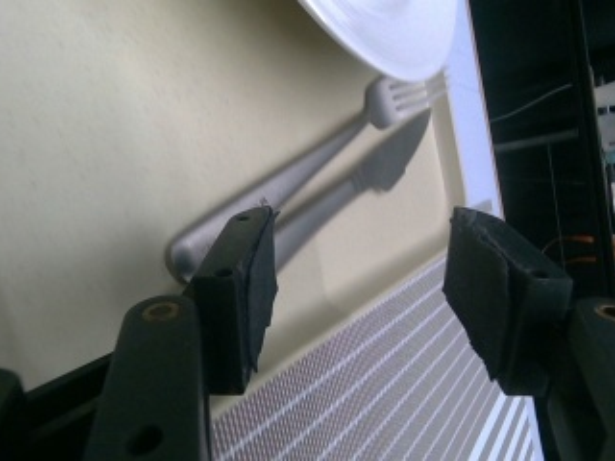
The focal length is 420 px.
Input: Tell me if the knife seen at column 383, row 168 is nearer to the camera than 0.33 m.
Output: yes
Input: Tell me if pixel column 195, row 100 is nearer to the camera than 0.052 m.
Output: no
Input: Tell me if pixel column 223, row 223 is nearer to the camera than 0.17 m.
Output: yes
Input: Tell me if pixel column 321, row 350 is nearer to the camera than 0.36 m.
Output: yes
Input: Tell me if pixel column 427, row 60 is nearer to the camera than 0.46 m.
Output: yes
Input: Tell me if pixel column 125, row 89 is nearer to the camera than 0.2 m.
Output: yes
